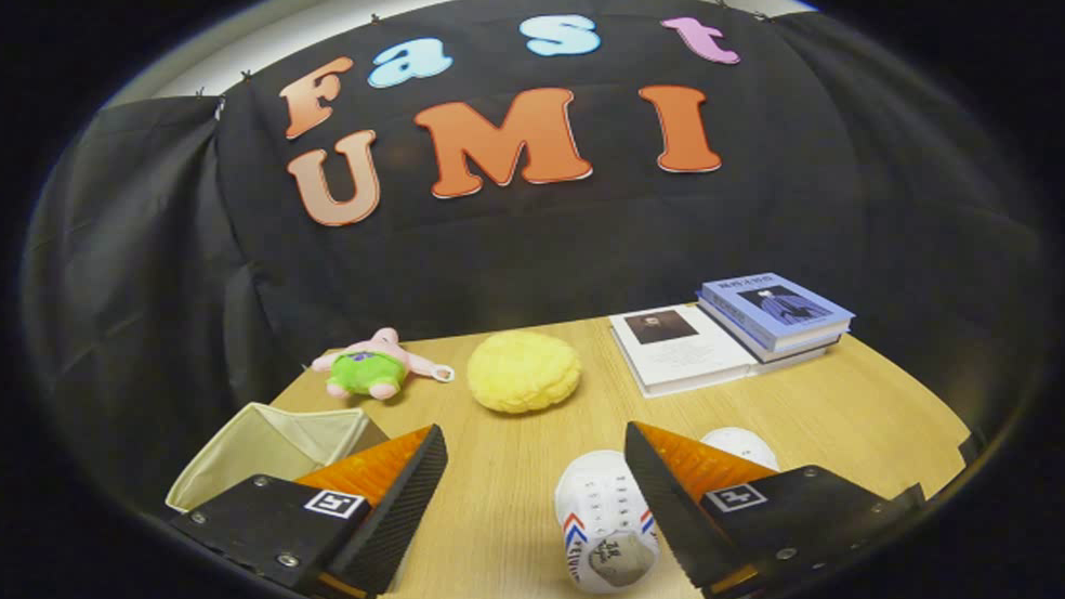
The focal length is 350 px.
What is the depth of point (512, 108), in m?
0.641
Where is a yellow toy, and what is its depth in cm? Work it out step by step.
Position in the image: (521, 366)
Endpoints: (467, 371), (580, 371)
Apparent span = 580 - 467 = 113 px
Physical span ≈ 15.4 cm
Distance from the camera = focal length * physical span / apparent span = 350 * 15.4 / 113 = 47.7 cm
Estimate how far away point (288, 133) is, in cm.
64.5
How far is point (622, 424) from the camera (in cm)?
42.5
